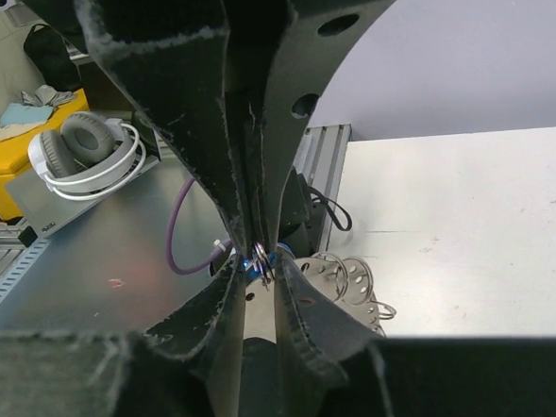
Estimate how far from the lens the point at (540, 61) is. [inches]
Close to 23.0 in.
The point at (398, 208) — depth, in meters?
It's about 0.525 m away.
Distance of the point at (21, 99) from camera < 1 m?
No
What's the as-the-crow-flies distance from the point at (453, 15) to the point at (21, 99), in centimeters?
Roughly 266.5 cm.
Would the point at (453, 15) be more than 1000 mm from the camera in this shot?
No
